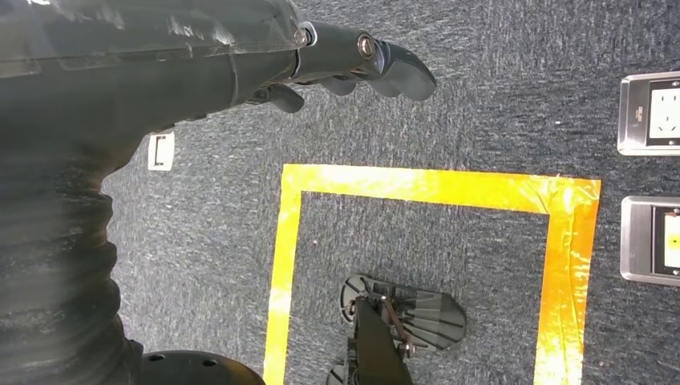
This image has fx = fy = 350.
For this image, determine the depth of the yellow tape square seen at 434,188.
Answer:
66.1 centimeters
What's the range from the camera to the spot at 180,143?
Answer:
106.7 centimeters
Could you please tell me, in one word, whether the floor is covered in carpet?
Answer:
Yes
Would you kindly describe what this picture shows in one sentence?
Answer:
A dark robotic arm and hand extend over a grey carpeted floor marked with yellow tape, with a black mechanical foot standing inside the taped area and metal-framed floor sockets off to the right.
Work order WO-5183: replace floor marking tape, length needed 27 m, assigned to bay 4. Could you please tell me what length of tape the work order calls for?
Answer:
27 m of tape
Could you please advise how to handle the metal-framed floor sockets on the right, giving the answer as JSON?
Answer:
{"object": "metal-framed floor sockets", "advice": ["keep liquids away from them", "do not poke anything but a proper plug into the openings", "avoid stepping on or striking the frames"]}
